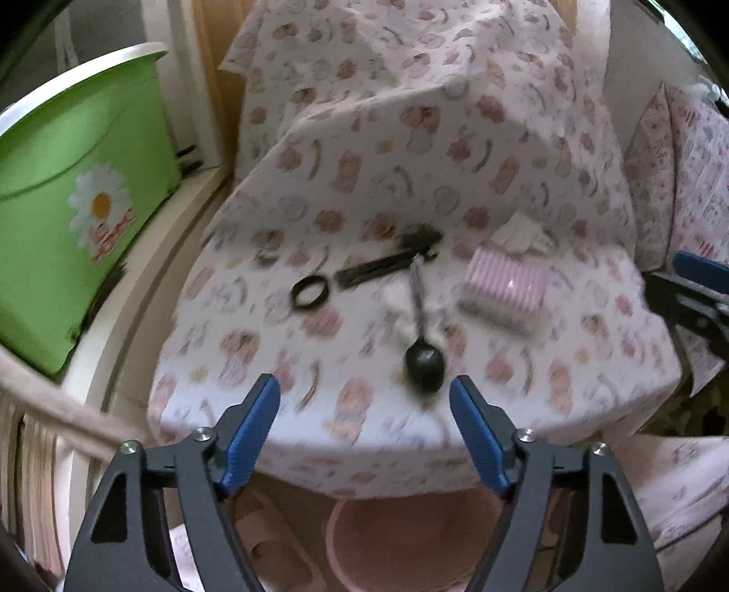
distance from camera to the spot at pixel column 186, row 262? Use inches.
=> Roughly 13.9 inches.
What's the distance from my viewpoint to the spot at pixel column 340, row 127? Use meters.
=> I'd estimate 0.222 meters.
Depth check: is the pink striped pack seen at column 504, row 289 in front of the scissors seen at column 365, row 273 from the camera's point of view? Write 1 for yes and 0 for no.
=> 1
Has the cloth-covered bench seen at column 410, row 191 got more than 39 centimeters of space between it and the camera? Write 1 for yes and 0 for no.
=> 0
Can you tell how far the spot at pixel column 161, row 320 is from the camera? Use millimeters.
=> 299 millimeters.
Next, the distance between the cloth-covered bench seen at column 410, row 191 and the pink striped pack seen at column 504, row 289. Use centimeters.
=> My estimate is 14.3 centimeters.
